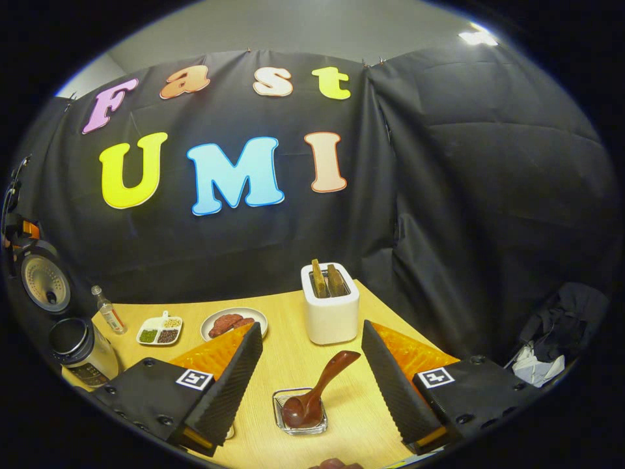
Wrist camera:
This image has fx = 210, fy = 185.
Operator: how far away is the spot at pixel <416, 101> from the camera in this shot
Robot: 71.0 cm, roughly.
Operator: For this image, determine the depth of the counter at <284, 354>.
Robot: It's 43.3 cm away.
Operator: How far apart, point to point, are the counter at <284, 354> and the wooden spoon at <317, 391>?
Robot: 22.7 cm
Operator: In this picture, how far from the camera is the wooden spoon at <317, 391>?
Robot: Around 22.9 cm.
Operator: So which is further, the spot at pixel <218, 152> or the spot at pixel <450, 359>?
Robot: That's the spot at pixel <218, 152>.
